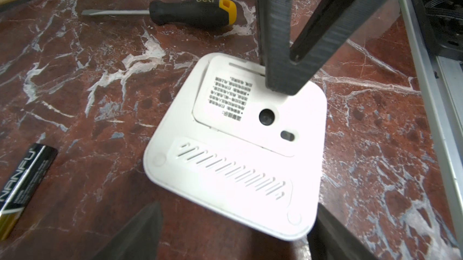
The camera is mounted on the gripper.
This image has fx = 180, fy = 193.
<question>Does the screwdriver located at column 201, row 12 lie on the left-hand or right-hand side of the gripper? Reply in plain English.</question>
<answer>With the gripper as reference, the screwdriver located at column 201, row 12 sits to the left.</answer>
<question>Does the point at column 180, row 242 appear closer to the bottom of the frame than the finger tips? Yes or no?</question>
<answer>Yes.</answer>
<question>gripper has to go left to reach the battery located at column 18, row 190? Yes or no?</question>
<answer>yes</answer>
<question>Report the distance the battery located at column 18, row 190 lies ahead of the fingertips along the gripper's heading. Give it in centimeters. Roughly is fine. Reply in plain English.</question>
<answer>In the pointing direction, the distance still to close between the jaws and the battery located at column 18, row 190 is 1cm.</answer>
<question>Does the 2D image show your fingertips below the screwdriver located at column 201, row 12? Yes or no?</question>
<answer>Yes.</answer>
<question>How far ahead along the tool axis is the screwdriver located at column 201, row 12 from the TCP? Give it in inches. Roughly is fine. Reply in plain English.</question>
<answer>The screwdriver located at column 201, row 12 lies ahead of the gripper tips, along the gripper axis, by 5in.</answer>
